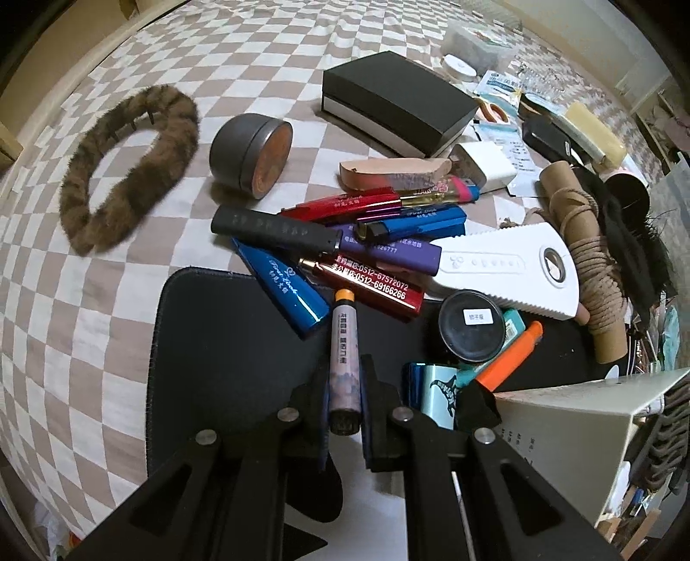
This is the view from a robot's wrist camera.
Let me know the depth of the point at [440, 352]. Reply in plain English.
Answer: From the lens, the point at [440, 352] is about 14.9 cm away.
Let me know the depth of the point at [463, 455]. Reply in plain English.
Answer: From the lens, the point at [463, 455] is about 6.3 cm away.
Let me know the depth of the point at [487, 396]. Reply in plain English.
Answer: From the lens, the point at [487, 396] is about 12.9 cm away.
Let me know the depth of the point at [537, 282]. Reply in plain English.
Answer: From the lens, the point at [537, 282] is about 16.1 cm away.
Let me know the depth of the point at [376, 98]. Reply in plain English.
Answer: From the lens, the point at [376, 98] is about 15.9 cm away.
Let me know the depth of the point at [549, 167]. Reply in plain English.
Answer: From the lens, the point at [549, 167] is about 17.7 cm away.
